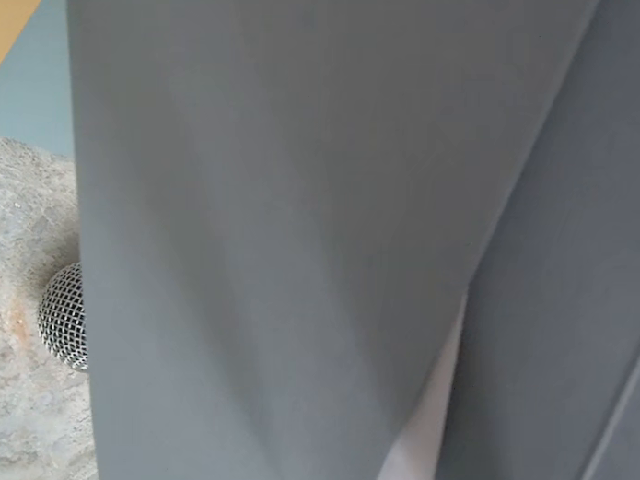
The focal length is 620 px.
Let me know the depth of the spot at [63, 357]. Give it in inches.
Somewhere near 11.5 inches.
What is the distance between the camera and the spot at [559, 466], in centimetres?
Maybe 8.2 centimetres.
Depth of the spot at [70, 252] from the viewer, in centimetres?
Roughly 31.3 centimetres.
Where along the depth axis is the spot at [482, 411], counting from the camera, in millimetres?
About 89 millimetres.
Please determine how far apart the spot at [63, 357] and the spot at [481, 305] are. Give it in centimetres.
About 25.1 centimetres, straight-line.
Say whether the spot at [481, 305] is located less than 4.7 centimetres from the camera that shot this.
no
